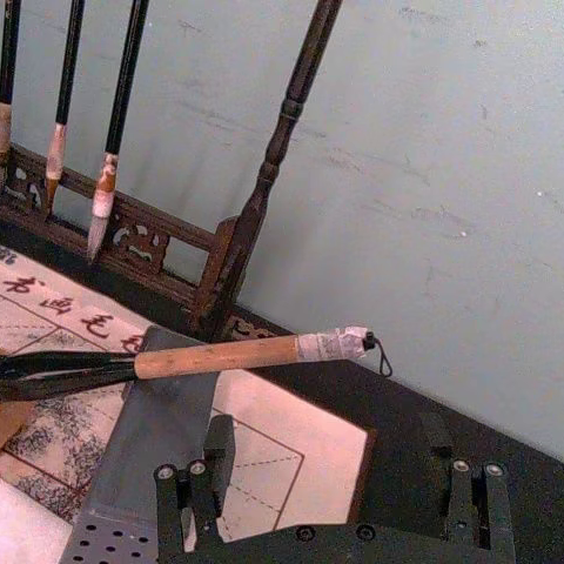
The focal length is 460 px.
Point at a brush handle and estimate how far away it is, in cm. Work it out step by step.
Position in the image: (340, 343)
Edges: (136, 369), (364, 341)
Size in the image = sqrt((364 - 136)**2 + (369 - 341)**2) = 230 px
Physical size ~ 11.2 cm
Distance = focal length * physical size / size in the image = 460 * 11.2 / 230 = 22.4 cm
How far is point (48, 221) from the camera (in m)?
0.342
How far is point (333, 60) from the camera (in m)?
0.366
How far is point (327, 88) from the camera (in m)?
0.374
